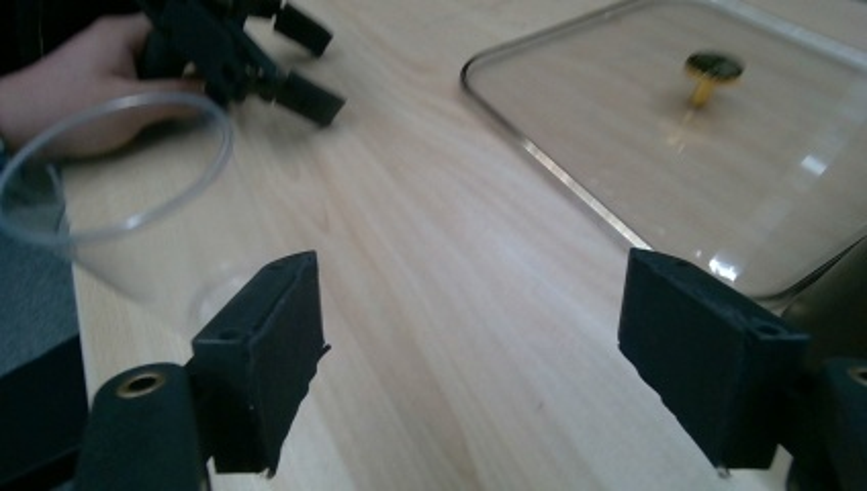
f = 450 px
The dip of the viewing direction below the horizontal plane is 51°.
